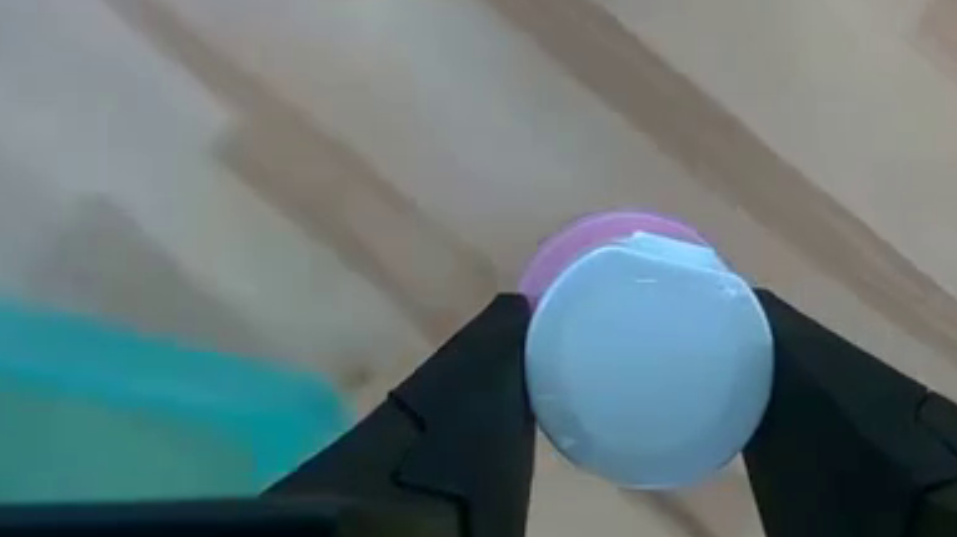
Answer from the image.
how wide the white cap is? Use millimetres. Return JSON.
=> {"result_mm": 26}
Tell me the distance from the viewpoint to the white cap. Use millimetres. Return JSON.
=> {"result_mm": 87}
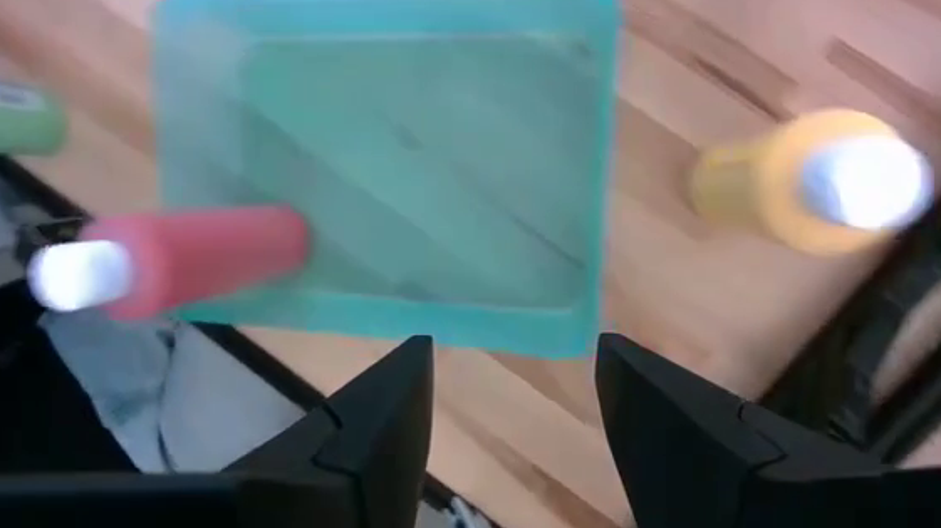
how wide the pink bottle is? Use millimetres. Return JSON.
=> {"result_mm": 47}
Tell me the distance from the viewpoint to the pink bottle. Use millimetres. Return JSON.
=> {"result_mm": 248}
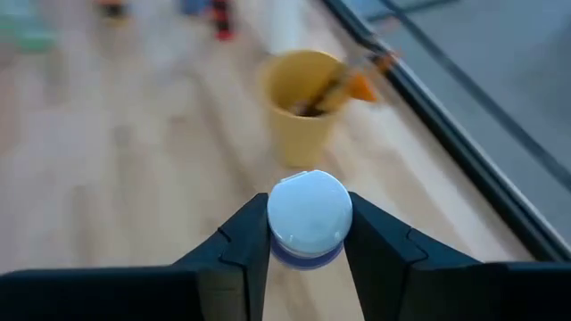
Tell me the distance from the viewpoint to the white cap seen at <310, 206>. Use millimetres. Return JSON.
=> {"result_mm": 91}
